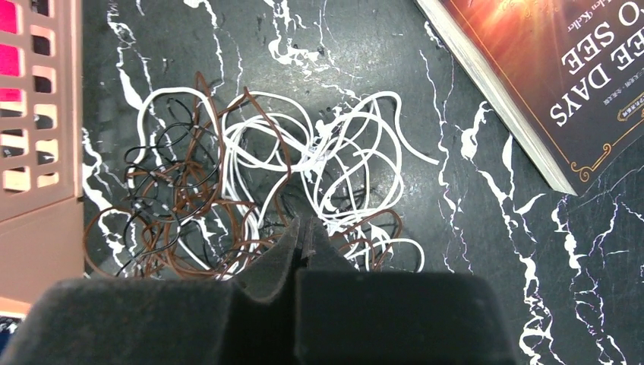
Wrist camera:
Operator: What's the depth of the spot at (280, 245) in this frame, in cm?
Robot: ~10.6 centimeters
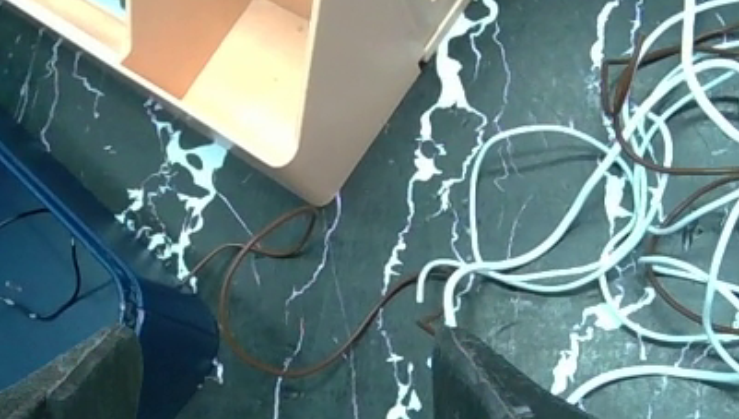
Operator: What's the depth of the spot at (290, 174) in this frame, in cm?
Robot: ~26.5 centimeters
